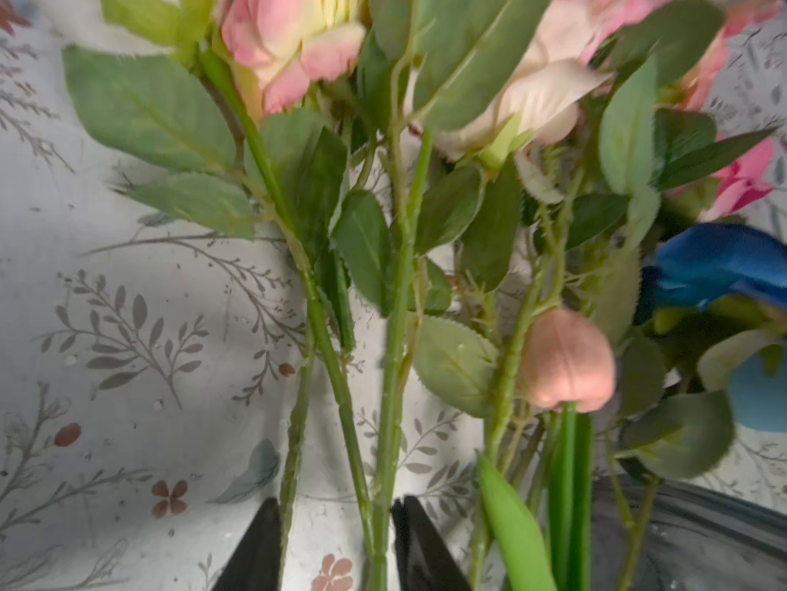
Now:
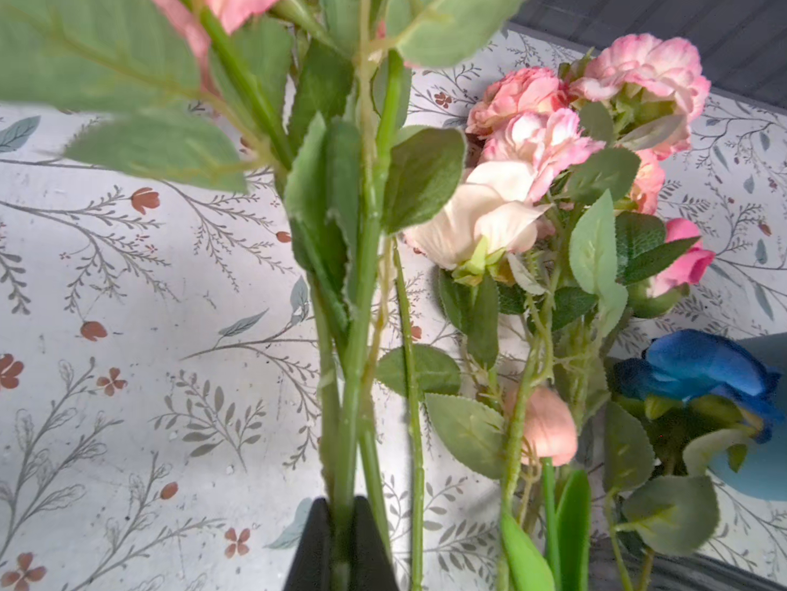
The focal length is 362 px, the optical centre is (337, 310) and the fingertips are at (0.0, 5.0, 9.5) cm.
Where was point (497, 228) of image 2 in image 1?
[531, 102]
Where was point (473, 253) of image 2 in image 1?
[495, 137]
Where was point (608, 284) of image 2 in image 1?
[641, 185]
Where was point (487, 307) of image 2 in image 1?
[500, 212]
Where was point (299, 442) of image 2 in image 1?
[255, 370]
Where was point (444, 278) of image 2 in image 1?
[444, 172]
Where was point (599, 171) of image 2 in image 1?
[658, 36]
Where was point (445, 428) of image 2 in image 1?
[425, 356]
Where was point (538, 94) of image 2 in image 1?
out of view
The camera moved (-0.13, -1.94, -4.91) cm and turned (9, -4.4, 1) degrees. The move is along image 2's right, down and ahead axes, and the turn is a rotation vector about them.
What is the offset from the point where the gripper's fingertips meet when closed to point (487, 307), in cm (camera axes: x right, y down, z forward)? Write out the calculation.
Same point in image 1: (500, 212)
Lens distortion: small, but non-square pixels can throw off triangulation
Depth ≈ 20.4 cm
Right of the camera = (x − centre x) × depth / focal length = (487 − 337) × 20.4 / 362 = 8.5 cm
Down from the camera = (y − centre y) × depth / focal length = (307 − 310) × 20.4 / 362 = -0.2 cm
From the fingertips = (right, down, depth) − fingertips = (8.5, -0.2, 20.4) − (0.0, 5.0, 9.5) = (8.5, -5.2, 10.9) cm
Would the fingertips close on that exact spot? no
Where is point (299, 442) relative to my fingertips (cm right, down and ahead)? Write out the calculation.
Same point in image 1: (255, 370)
Lens distortion: small
Without the rotation = (255, 370) rotated by (-9, 4.4, -1) degrees = (283, 430)
Parallax in x = 283 − 299 = -16 px
Pixels from centre = 283 − 337 = -54 px
Depth = (focal length × move right − pixels from centre × move ahead) / parallax = (362 × (-0.13) − (-54) × (-4.91)) / (-16) = (-47.06 − 265.14) / (-16) = -312.2 / (-16) = 19.5 cm
Right of the camera ≈ -2.0 cm
Down from the camera ≈ 6.7 cm
From the fingertips = (right, down, depth) − fingertips = (-2.0, 6.7, 19.5) − (0.0, 5.0, 9.5) = (-2.0, 1.7, 10.0) cm
Would the fingertips close on that exact spot? no
